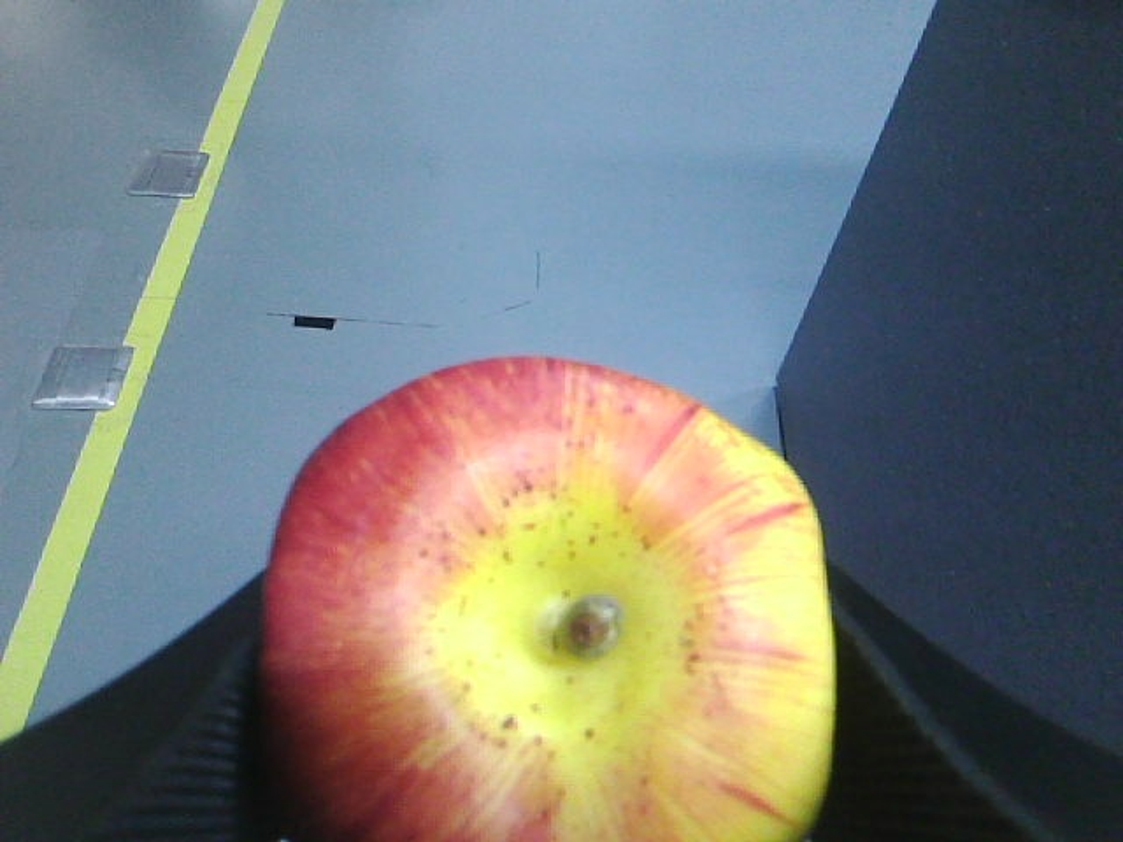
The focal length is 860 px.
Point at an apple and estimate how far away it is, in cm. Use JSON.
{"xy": [548, 627], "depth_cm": 9.9}
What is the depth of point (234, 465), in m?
1.214
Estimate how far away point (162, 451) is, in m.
1.225
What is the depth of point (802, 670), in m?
0.098
